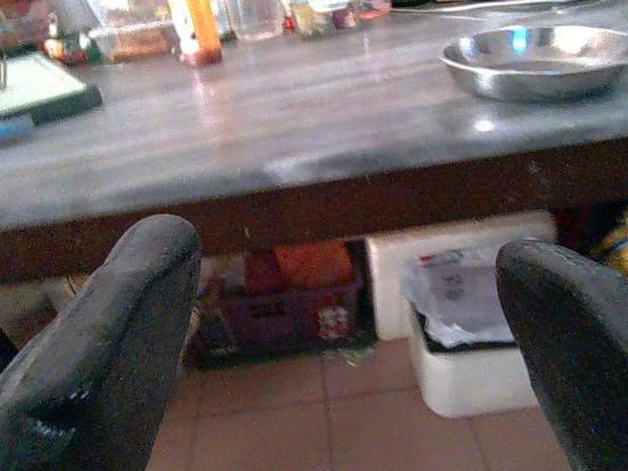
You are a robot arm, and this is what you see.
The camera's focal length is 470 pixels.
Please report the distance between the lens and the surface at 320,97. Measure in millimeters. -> ~421 mm
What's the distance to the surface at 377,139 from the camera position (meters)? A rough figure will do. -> ~0.33 m
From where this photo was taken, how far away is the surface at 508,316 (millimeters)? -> ~99 mm
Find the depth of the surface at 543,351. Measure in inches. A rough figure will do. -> ~3 in
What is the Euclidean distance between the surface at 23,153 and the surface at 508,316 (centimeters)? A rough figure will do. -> ~44 cm
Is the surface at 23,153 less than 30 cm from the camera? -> nope
